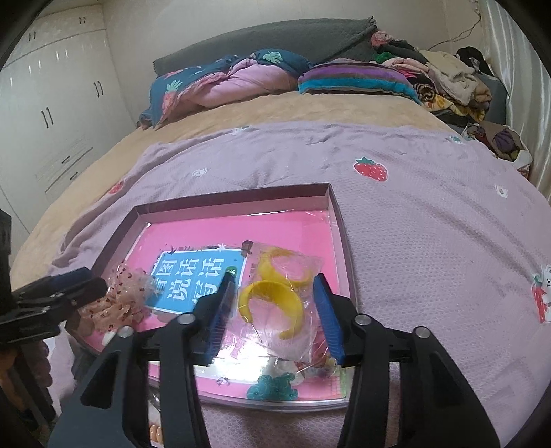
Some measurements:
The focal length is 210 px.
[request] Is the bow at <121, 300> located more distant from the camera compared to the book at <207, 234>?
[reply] no
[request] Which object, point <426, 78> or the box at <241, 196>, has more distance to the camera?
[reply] point <426, 78>
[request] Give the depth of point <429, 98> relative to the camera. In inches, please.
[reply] 35.7 inches
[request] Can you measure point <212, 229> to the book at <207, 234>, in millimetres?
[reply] 11 millimetres
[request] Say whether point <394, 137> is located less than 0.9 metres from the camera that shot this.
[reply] yes
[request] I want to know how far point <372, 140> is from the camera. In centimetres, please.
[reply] 38.6 centimetres
